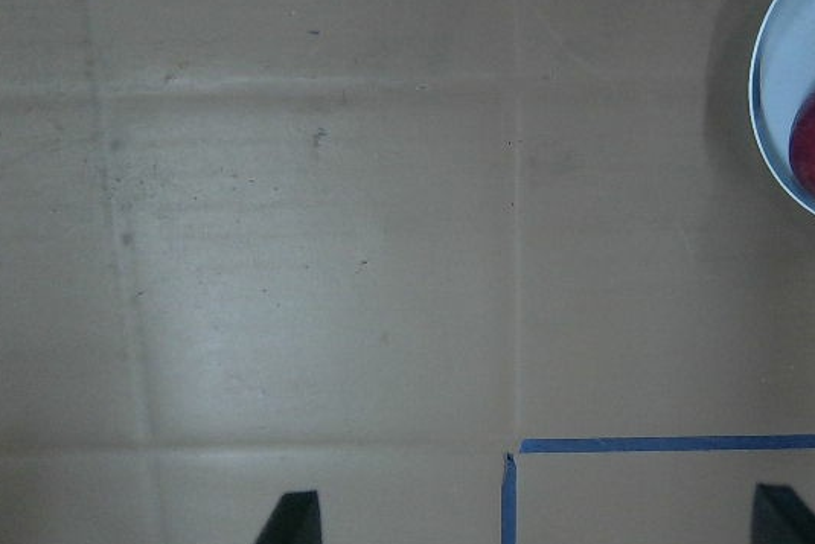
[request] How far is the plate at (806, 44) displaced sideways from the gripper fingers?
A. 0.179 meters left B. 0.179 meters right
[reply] B
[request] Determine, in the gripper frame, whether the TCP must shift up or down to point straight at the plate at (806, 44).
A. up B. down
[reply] A
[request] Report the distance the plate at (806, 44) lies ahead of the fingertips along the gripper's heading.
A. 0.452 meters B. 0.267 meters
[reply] B
